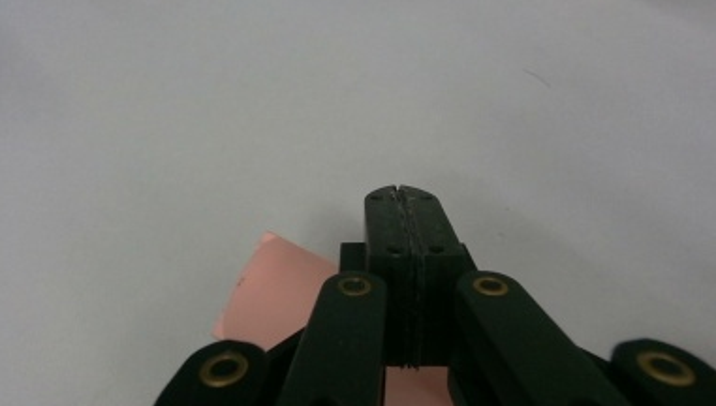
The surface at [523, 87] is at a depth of 5.8 inches.
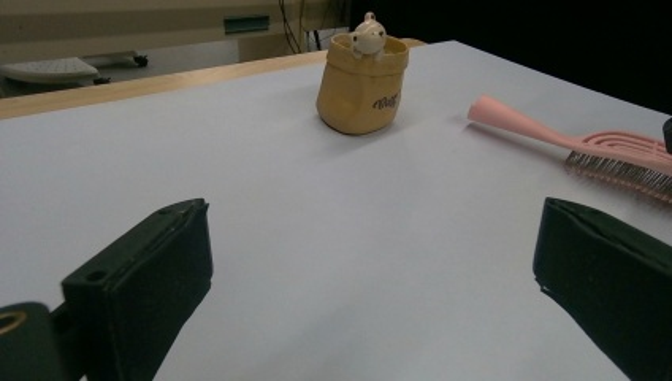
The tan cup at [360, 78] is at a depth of 11.9 inches.
